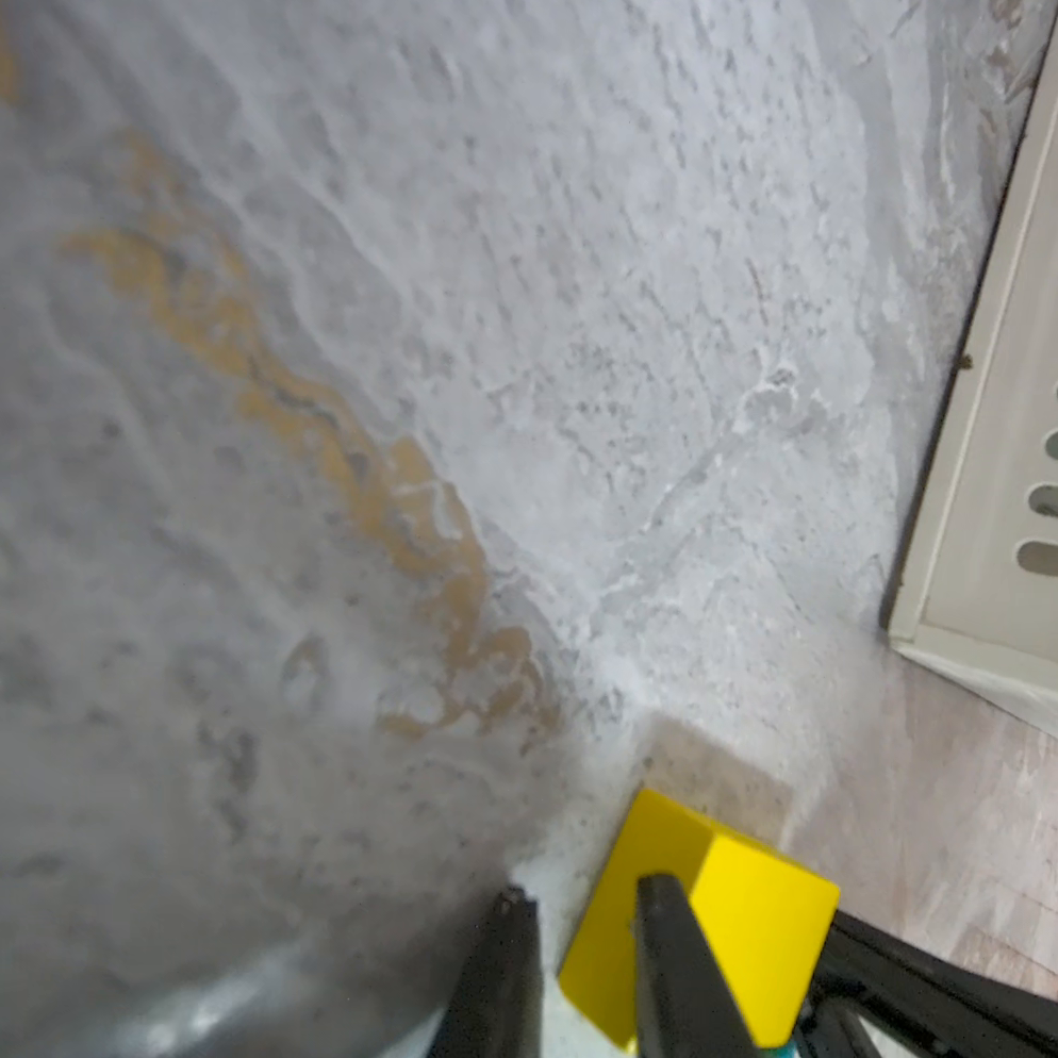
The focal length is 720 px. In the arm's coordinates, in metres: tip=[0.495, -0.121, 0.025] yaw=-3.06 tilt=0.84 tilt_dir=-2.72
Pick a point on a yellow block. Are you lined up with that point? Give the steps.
Yellow block: pixel (766, 902)
Where the gripper would land, going straight down: (546, 875)
Gap right in the picture ≈ 0.034 m
Gap up in the picture ≈ -0.016 m
Picture right, in the arm's axes = (cos(yaw), sin(yaw)) = (cos(-3.06), sin(-3.06)) = (-0.997, -0.082)
Picture up, in the arm's axes = (-sin(yaw), cos(yaw)) = (0.082, -0.997)
Move = gap right · picture right + gap up · picture up = 0.034 · (-0.997, -0.082) + (-0.016) · (0.082, -0.997) = (-0.035, 0.013) m
Target = tip + move = (0.495, -0.121) + (-0.035, 0.013) = (0.460, -0.108) m
Length of the move = √((-0.035)² + 0.013²) = 0.037 m
Lined up (within 0.02 m)? 0.037 ≥ 0.02, so no
